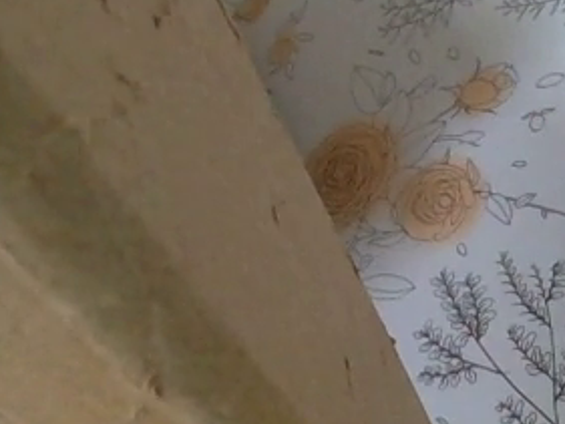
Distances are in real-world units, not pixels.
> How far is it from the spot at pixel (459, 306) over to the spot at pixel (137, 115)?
About 6.8 inches.
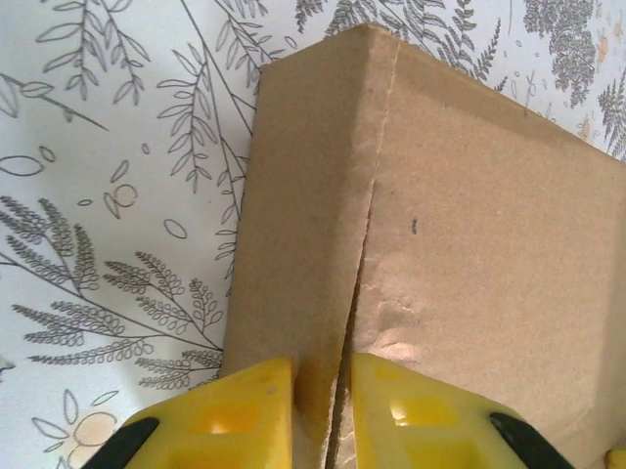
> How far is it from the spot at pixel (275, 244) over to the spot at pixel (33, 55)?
About 2.8 inches.
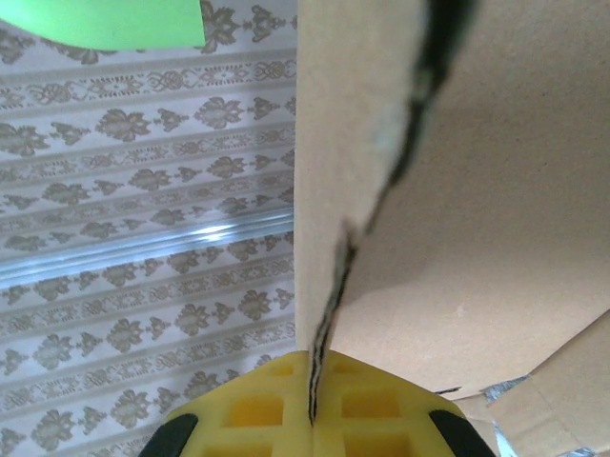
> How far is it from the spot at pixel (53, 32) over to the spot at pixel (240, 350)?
About 27.1 inches.
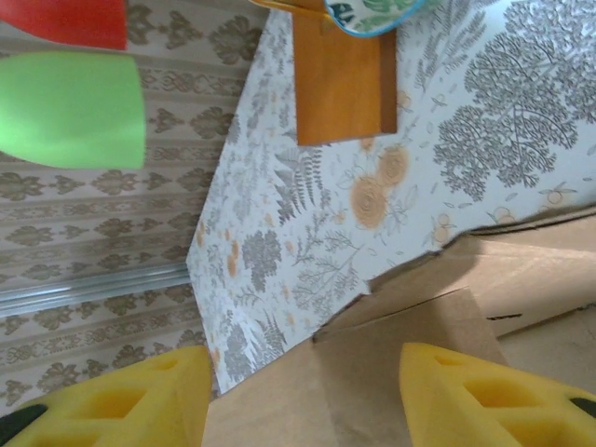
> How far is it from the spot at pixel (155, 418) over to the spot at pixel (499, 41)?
About 9.7 inches.
